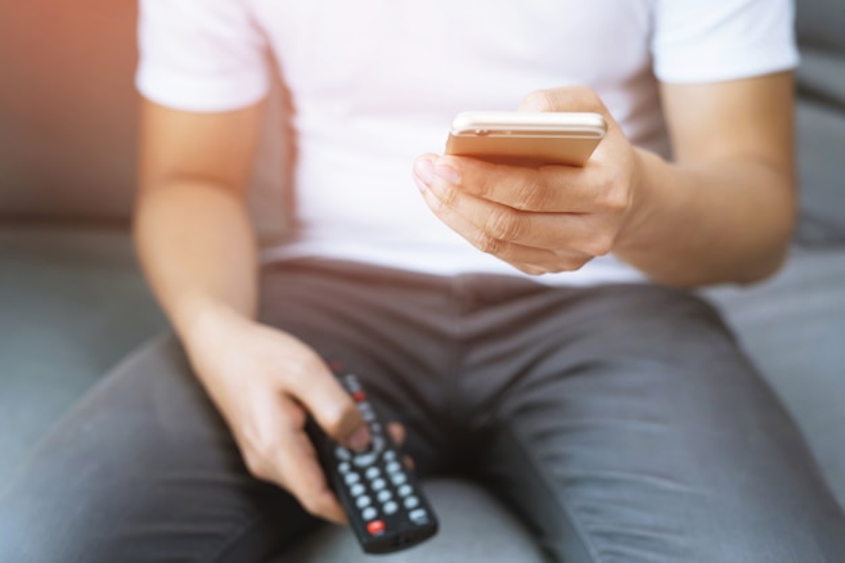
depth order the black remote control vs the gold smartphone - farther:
the black remote control
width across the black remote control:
1.6 inches
